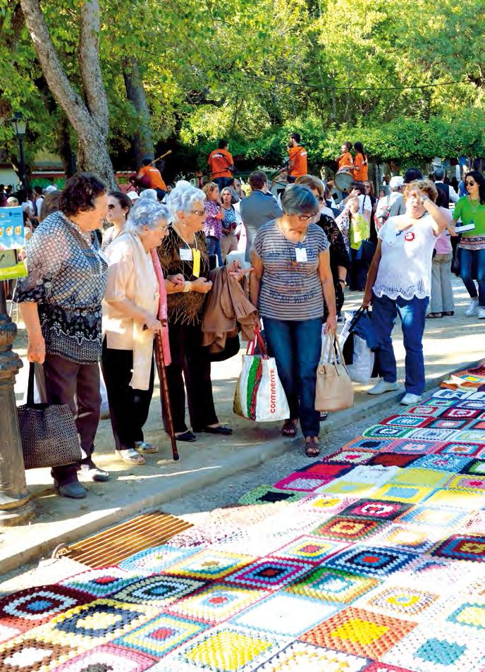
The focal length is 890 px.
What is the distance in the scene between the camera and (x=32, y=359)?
4.99m

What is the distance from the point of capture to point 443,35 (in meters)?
42.9

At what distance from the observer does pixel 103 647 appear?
3.56 meters

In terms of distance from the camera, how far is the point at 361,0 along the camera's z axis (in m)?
43.9

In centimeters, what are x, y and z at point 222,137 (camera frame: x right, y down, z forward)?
(-84, -835, 3738)

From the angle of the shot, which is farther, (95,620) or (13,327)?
(13,327)

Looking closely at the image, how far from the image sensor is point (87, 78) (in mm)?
15391

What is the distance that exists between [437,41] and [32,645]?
142ft

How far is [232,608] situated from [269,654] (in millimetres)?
461

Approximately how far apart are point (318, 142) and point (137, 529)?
108 ft

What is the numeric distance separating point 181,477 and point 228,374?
11.1 ft

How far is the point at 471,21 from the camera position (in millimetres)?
43188

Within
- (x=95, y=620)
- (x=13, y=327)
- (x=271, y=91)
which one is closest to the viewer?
(x=95, y=620)

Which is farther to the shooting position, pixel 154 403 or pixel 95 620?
pixel 154 403

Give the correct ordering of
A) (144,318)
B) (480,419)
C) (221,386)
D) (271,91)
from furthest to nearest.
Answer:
1. (271,91)
2. (221,386)
3. (480,419)
4. (144,318)

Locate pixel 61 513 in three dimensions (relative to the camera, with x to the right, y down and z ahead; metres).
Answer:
(-1.04, 1.02, 5.09)

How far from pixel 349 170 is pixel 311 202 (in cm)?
1081

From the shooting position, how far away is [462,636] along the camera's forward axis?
348 centimetres

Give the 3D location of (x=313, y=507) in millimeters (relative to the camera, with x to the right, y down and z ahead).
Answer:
(417, 1009, 5238)

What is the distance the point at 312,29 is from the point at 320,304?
39.4m

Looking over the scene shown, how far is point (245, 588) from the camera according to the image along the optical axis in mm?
4082

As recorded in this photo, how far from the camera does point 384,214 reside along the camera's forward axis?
44.8ft
